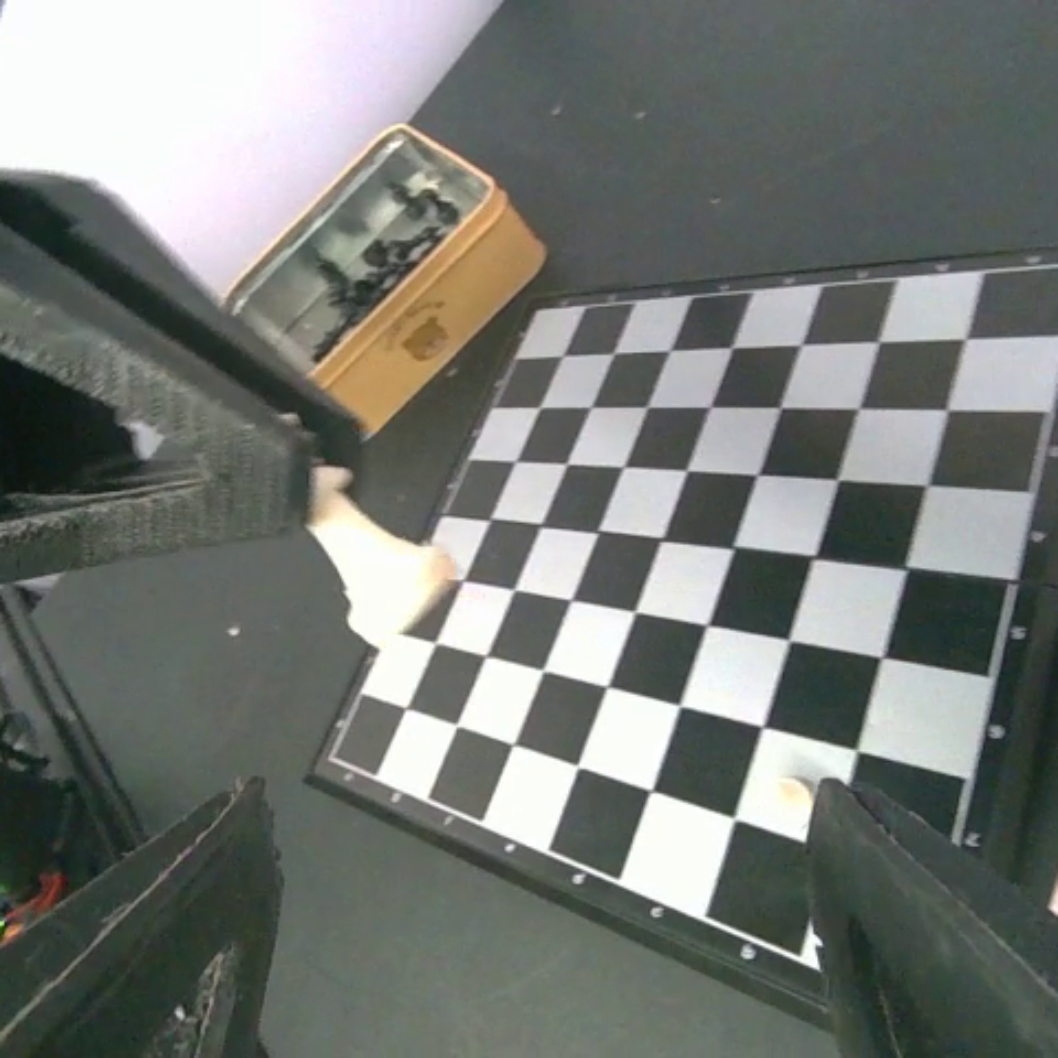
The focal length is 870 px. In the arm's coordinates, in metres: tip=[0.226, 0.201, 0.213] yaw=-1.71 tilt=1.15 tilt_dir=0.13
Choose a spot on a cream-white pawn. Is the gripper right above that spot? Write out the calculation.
Cream-white pawn: at (397, 578)
Going straight down, the gripper lands at: (906, 1010)
Gap right in the image ≈ -0.026 m
Gap up in the image ≈ 0.043 m
Image right, in the arm's axes = (cos(yaw), sin(yaw)) = (cos(-1.71), sin(-1.71)) = (-0.139, -0.990)
Image up, in the arm's axes = (-sin(yaw), cos(yaw)) = (0.990, -0.139)
Move = gap right × image right + gap up × image up = -0.026 × (-0.139, -0.990) + 0.043 × (0.990, -0.139) = (0.046, 0.020) m
Goal = tip + move = (0.226, 0.201) + (0.046, 0.020) = (0.272, 0.221) m
Distance to move = √(0.046² + 0.020²) = 0.050 m
Lined up (within 0.02 m)? 0.050 ≥ 0.02, so no
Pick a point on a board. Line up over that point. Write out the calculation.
Board: at (759, 519)
Going straight down, the gripper lands at: (906, 1010)
Gap right in the image ≈ -0.014 m
Gap up in the image ≈ 0.166 m
Image right, in the arm's axes = (cos(yaw), sin(yaw)) = (cos(-1.71), sin(-1.71)) = (-0.139, -0.990)
Image up, in the arm's axes = (-sin(yaw), cos(yaw)) = (0.990, -0.139)
Move = gap right × image right + gap up × image up = -0.014 × (-0.139, -0.990) + 0.166 × (0.990, -0.139) = (0.166, -0.009) m
Goal = tip + move = (0.226, 0.201) + (0.166, -0.009) = (0.392, 0.192) m
Distance to move = √(0.166² + (-0.009)²) = 0.166 m
Lined up already (within 0.02 m)? 0.166 ≥ 0.02, so no
